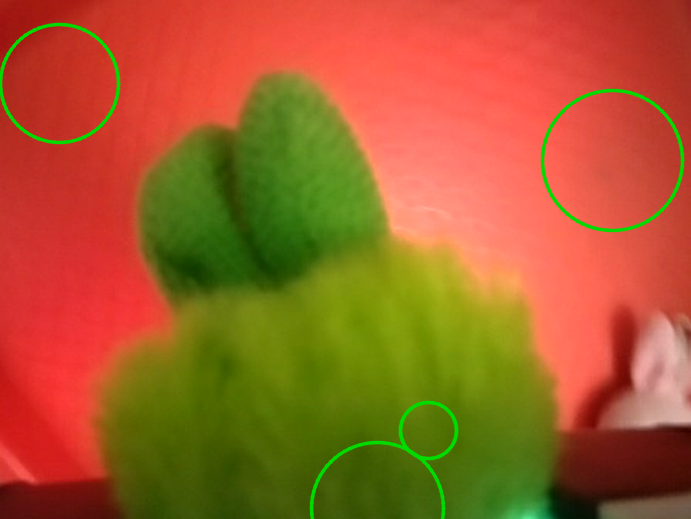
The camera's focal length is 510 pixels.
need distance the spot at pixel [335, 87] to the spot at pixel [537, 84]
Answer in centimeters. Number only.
6.5
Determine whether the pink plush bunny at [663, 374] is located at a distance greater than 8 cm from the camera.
Yes.
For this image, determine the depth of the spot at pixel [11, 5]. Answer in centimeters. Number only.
14.4
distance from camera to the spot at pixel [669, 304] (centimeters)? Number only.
18.3
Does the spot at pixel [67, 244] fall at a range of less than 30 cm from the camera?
Yes.
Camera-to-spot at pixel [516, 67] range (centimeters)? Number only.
16.4
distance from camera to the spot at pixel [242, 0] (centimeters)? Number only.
15.4
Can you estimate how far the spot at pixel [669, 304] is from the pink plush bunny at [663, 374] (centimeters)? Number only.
2.6
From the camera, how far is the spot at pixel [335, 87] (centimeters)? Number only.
16.0
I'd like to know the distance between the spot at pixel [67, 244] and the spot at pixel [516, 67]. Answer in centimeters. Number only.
15.3
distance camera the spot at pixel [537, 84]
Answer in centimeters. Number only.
16.6
